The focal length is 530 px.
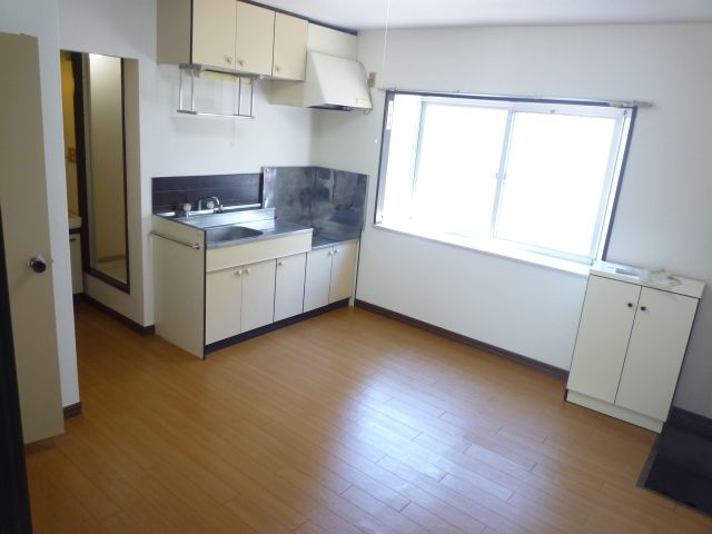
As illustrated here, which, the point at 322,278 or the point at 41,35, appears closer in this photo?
the point at 41,35

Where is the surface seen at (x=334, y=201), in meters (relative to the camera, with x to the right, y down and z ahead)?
(-0.21, -0.62, 4.99)

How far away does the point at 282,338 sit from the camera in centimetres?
421

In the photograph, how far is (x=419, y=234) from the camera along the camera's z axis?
4555mm

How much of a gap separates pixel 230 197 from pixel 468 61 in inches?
85.3

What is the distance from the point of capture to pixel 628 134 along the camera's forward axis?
3465 mm

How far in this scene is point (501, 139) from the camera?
4.20 m

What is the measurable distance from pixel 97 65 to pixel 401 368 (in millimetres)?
3198

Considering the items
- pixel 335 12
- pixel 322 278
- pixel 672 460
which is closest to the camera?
pixel 672 460

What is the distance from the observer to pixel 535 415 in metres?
3.44

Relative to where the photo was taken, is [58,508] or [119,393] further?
[119,393]

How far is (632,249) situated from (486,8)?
1.86 metres

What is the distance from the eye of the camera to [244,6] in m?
3.66

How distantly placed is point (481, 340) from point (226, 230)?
2.26 meters

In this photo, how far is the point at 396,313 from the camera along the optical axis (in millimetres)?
4816

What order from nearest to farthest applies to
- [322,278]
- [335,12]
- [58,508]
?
1. [58,508]
2. [335,12]
3. [322,278]

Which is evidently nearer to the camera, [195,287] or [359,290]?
[195,287]

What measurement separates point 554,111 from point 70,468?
148 inches

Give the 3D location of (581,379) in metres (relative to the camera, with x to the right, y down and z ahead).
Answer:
(1.51, 0.76, 3.54)

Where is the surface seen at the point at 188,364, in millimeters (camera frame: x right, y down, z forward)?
(-1160, 675, 3648)

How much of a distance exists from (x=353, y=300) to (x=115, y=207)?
7.38 feet

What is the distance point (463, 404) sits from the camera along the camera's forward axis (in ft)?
11.4

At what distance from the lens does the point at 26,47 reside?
2.21 m
